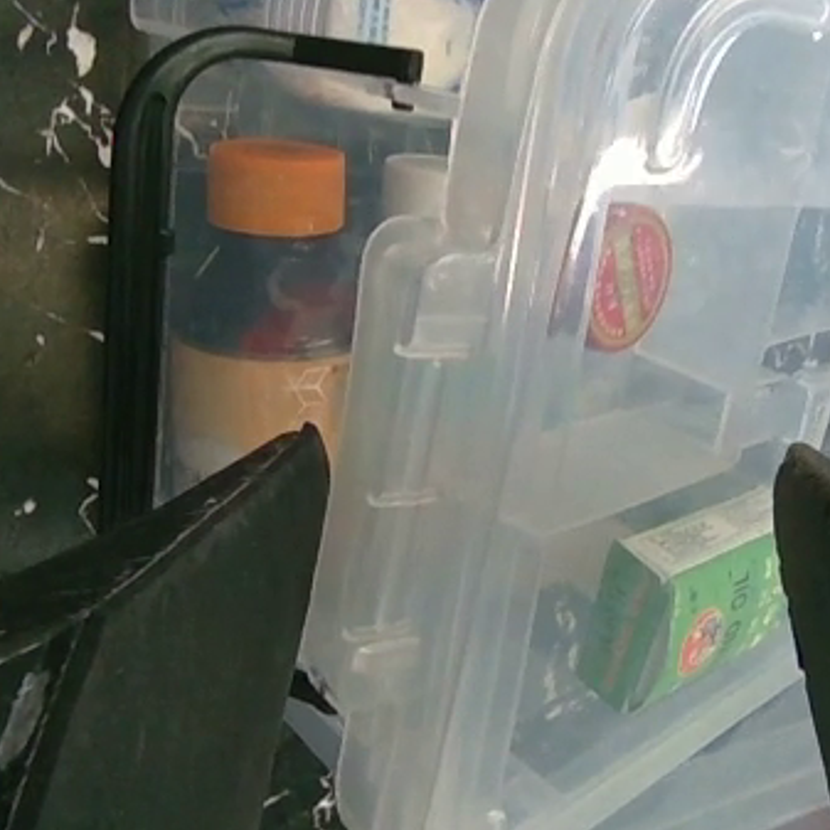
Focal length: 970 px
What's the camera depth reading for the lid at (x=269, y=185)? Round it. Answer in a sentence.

The camera's distance to the lid at (x=269, y=185) comes out to 20 cm.

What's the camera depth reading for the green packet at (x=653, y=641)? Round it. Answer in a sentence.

The camera's distance to the green packet at (x=653, y=641) comes out to 18 cm.

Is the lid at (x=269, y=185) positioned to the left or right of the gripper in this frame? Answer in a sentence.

To line up with the lid at (x=269, y=185), the gripper must shift left.

